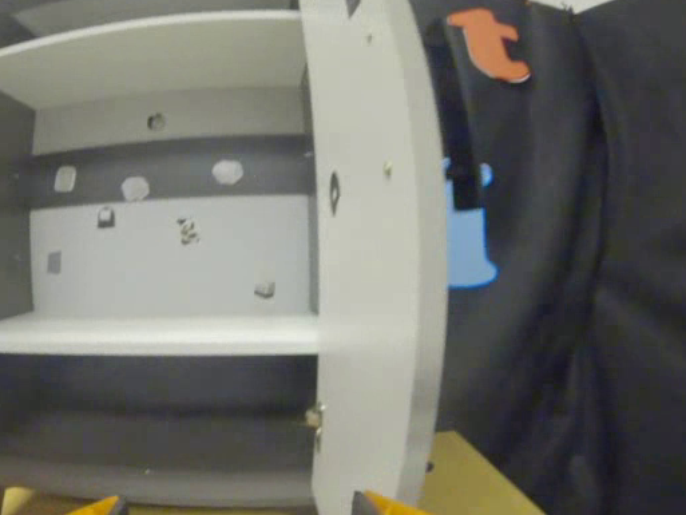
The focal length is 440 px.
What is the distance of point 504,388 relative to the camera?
36.79 inches

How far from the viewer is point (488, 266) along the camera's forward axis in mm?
905

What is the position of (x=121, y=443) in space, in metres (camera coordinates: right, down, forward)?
(-0.294, 0.285, 0.472)

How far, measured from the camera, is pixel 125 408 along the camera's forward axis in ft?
1.948

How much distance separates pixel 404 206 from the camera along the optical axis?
0.208 metres

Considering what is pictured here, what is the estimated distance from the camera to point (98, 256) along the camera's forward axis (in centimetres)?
63.8

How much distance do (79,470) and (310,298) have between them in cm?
45.9

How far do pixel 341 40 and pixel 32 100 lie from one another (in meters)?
0.607

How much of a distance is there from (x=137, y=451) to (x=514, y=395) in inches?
33.48

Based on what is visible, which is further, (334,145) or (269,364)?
(269,364)

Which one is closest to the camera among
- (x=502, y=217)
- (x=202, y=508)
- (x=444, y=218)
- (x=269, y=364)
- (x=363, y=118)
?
(x=444, y=218)

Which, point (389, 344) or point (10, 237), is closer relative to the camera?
point (389, 344)

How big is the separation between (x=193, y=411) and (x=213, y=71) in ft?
2.087

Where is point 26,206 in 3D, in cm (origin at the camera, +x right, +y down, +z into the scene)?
(-53.4, -12.6, 59.2)

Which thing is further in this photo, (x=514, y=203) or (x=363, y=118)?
(x=514, y=203)

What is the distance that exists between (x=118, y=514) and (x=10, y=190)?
2.213 ft

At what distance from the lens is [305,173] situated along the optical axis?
714 millimetres

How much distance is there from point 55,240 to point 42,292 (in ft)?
0.362

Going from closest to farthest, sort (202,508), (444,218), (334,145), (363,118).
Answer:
1. (444,218)
2. (363,118)
3. (334,145)
4. (202,508)

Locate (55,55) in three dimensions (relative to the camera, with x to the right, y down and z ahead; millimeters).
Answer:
(-378, -362, 456)

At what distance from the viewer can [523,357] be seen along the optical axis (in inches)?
36.69

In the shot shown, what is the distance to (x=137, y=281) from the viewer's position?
2.146ft

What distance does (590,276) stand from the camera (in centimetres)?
92.7
